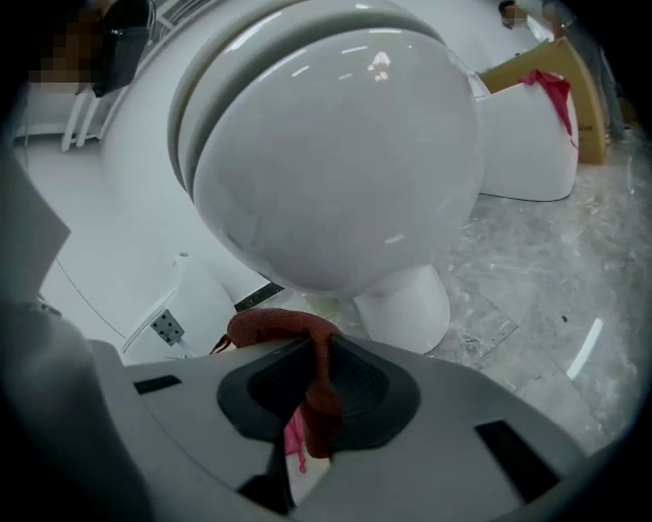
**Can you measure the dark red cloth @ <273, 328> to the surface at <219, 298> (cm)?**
Around 86.2cm, point to point.

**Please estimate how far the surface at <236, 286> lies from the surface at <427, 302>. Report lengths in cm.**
roughly 115.8cm

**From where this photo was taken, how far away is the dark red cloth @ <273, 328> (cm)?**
The depth is 10.4cm.

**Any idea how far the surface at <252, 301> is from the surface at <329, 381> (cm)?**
~115.4cm

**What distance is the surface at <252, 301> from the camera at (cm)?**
Its depth is about 107.3cm.

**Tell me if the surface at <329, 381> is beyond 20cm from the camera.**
No.

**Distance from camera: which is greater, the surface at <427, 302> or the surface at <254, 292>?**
Probably the surface at <254, 292>.

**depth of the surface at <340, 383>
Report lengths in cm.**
Roughly 8.5cm.

